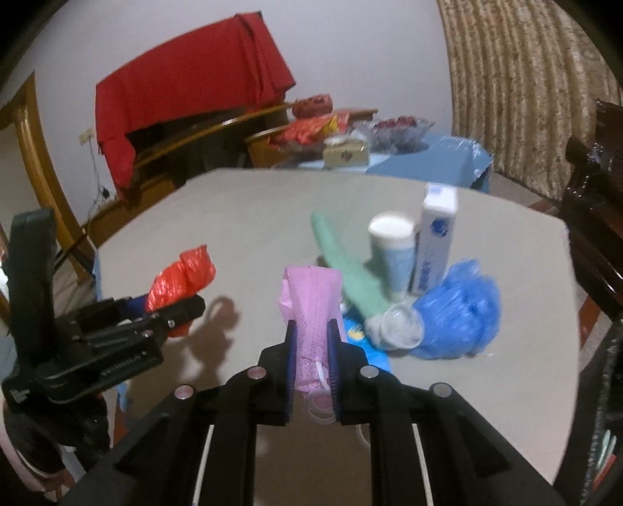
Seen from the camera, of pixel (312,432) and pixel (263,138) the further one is pixel (263,138).
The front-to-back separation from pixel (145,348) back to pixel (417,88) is 145.0 cm.
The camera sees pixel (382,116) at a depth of 166.6 cm.
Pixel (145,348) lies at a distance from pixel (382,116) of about 214.5 cm.
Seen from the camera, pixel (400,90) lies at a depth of 154.7 cm.
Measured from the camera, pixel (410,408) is 6.2 cm away.
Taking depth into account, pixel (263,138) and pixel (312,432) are 133.4 cm apart.
